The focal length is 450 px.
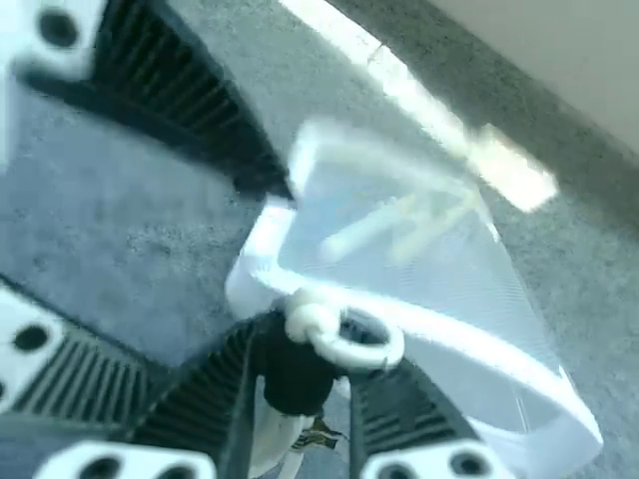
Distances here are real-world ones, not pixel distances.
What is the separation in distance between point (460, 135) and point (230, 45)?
0.207 m

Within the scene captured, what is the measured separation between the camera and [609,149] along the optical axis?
43.7 cm

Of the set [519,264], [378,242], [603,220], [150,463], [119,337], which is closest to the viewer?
[150,463]

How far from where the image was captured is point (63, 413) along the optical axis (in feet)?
0.293

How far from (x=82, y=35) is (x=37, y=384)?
6.8cm

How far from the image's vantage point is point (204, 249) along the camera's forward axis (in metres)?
0.256

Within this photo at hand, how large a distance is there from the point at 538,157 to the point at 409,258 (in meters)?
0.202

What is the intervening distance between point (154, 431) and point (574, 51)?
45.2 cm

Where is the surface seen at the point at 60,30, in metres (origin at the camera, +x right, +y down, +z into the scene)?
(-0.051, -0.039, 0.084)

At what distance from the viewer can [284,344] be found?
105 mm

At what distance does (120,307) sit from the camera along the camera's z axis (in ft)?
0.735

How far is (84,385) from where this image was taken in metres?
0.093

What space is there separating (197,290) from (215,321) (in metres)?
0.020

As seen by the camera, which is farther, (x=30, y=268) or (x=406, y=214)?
(x=406, y=214)

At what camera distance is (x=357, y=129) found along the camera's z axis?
35.5 centimetres

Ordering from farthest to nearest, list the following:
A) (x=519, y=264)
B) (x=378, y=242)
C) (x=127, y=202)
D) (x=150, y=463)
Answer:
(x=519, y=264)
(x=378, y=242)
(x=127, y=202)
(x=150, y=463)

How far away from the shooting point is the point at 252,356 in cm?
10.5

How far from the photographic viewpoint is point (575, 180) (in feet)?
1.355

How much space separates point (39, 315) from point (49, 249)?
0.554 feet

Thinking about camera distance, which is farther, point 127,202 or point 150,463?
point 127,202

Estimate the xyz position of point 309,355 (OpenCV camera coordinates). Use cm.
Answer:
(-0.5, 2.6, 10.2)

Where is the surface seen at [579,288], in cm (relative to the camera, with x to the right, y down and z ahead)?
(18.5, 3.7, 33.8)
